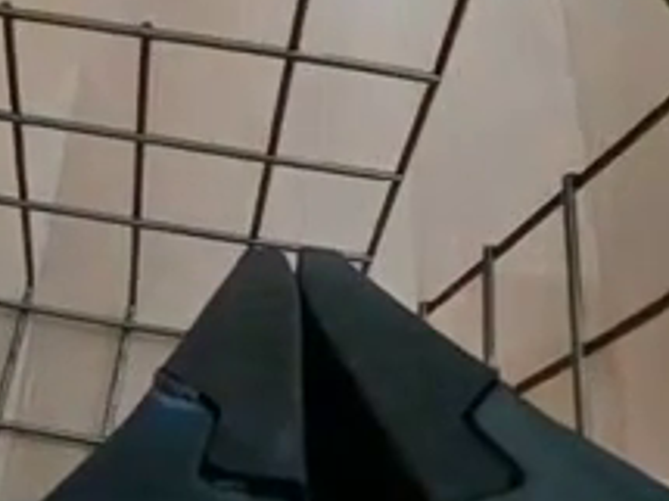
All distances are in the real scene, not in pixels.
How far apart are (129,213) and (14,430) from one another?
6.2cm

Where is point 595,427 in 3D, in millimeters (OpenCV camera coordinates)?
(59, 40, 250)

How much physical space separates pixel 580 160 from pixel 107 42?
135 millimetres

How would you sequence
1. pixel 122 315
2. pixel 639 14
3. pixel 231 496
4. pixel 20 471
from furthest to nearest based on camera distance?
pixel 639 14 → pixel 122 315 → pixel 20 471 → pixel 231 496

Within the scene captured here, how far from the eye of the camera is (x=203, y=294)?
0.817 ft

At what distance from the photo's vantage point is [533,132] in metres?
0.289

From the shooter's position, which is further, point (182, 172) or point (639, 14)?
point (639, 14)

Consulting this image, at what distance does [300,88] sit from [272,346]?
0.209m

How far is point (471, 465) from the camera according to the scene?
66mm

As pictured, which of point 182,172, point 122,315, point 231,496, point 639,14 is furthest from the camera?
point 639,14

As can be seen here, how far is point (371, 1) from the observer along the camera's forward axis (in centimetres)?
30.3

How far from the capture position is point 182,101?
0.901 ft

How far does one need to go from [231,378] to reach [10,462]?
0.164 m

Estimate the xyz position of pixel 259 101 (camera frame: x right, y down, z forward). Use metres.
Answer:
(-0.021, -0.042, 0.279)

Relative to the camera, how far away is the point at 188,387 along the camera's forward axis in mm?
74

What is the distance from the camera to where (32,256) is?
24.5 cm

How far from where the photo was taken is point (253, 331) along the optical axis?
84 millimetres

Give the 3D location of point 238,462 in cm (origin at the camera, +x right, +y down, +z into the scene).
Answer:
(-0.6, 1.3, 6.5)

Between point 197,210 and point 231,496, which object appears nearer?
point 231,496

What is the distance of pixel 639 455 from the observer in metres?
0.248

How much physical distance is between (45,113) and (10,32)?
0.097 meters

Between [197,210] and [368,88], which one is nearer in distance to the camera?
[197,210]
